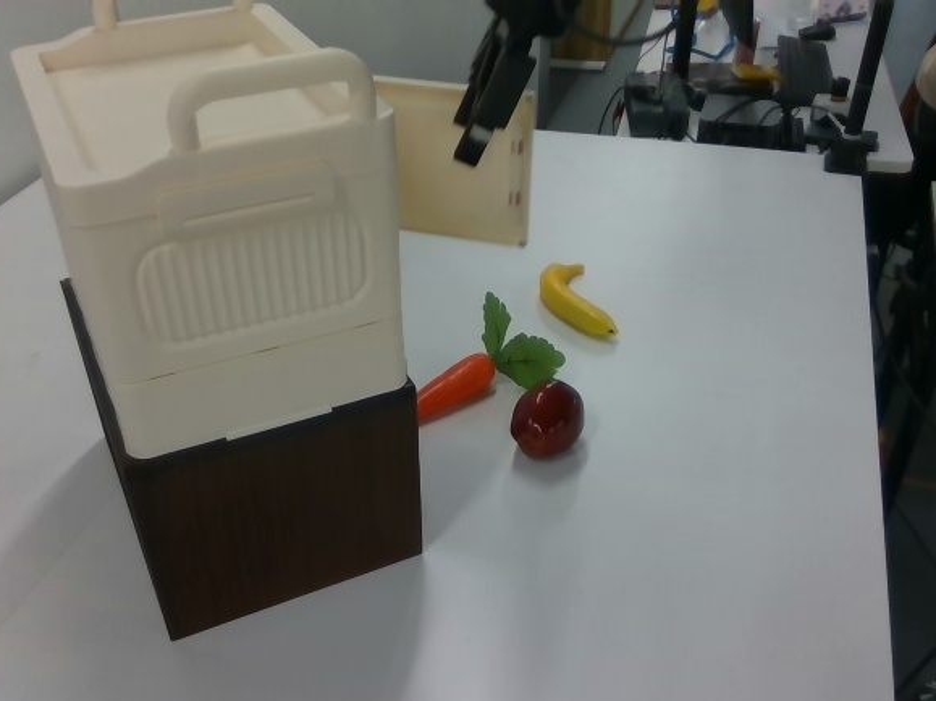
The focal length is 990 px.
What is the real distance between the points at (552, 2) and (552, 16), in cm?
1.2
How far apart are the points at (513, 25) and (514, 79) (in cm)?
4.6
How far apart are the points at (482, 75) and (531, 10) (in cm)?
6.2
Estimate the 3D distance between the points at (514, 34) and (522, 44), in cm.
1.0
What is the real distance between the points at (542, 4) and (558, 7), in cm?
1.4
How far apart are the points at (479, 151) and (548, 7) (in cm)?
12.3
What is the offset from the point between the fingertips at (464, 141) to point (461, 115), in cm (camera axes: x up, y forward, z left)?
3.1, 3.1, 0.2
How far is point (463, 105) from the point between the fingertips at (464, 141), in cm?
4.7
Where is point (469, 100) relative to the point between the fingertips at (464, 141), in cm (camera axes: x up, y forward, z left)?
4.2, 2.3, -0.5
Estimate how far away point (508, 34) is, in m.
0.786
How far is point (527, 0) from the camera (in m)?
0.769
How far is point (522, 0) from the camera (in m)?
0.770
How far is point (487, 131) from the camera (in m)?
0.808
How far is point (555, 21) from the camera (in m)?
0.782
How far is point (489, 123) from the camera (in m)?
0.795
